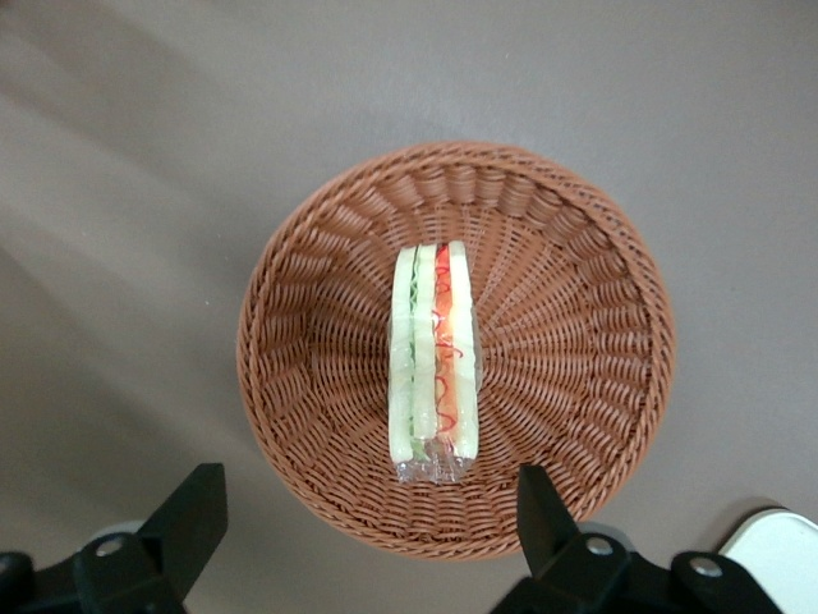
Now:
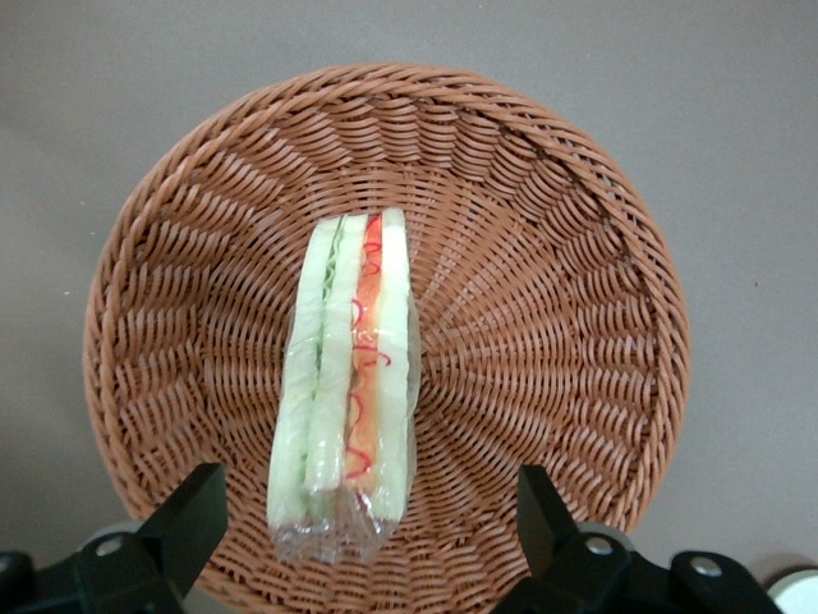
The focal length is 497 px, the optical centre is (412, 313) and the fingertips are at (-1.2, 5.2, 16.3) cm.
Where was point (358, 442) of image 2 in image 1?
[446, 408]
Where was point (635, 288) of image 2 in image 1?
[635, 298]
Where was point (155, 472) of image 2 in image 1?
[284, 433]
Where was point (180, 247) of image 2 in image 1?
[301, 271]
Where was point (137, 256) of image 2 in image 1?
[275, 280]
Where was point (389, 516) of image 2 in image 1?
[468, 456]
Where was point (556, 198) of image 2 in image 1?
[576, 231]
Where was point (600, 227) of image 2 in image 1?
[608, 253]
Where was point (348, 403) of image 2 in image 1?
[435, 383]
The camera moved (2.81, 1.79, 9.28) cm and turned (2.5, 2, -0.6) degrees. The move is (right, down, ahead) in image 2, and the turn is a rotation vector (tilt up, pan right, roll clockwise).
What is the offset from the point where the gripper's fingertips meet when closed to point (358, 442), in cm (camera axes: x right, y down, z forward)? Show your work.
Match in image 1: (446, 408)
Lens distortion: small
With the camera's turn undone = (446, 408) rotated by (-2.5, -2, 0.6) degrees = (428, 431)
Disparity in x = 428 - 358 = 70 px
Pixels from centre = 428 - 412 = 16 px
Depth = (focal length × move right - pixels from centre × move ahead) / disparity = (497 × 2.81 - 16 × 9.28) / 70 = (1396.57 - 148.48) / 70 = 1248.09 / 70 = 17.8 cm
Right of the camera = (x - centre x) × depth / focal length = (358 - 412) × 17.8 / 497 = -1.9 cm
Down from the camera = (y - centre y) × depth / focal length = (442 - 313) × 17.8 / 497 = 4.6 cm
Offset = (right, down, depth) - fingertips = (-1.9, 4.6, 17.8) - (-1.2, 5.2, 16.3) = (-0.7, -0.6, 1.5) cm
Is that point where the fingertips would close? no
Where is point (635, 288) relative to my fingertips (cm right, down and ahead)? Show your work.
Match in image 1: (635, 298)
Lens distortion: small
With the camera's turn undone = (635, 298) rotated by (-2.5, -2, 0.6) degrees = (614, 322)
Disparity in y = 322 - 288 = 34 px
Pixels from centre = 322 - 313 = 9 px
Depth = (focal length × move down - pixels from centre × move ahead) / disparity = (497 × 1.79 - 9 × 9.28) / 34 = (889.63 - 83.52) / 34 = 806.11 / 34 = 23.7 cm
Right of the camera = (x - centre x) × depth / focal length = (635 - 412) × 23.7 / 497 = 10.6 cm
Down from the camera = (y - centre y) × depth / focal length = (288 - 313) × 23.7 / 497 = -1.2 cm
Offset = (right, down, depth) - fingertips = (10.6, -1.2, 23.7) - (-1.2, 5.2, 16.3) = (11.8, -6.4, 7.4) cm
Is that point where the fingertips would close? no
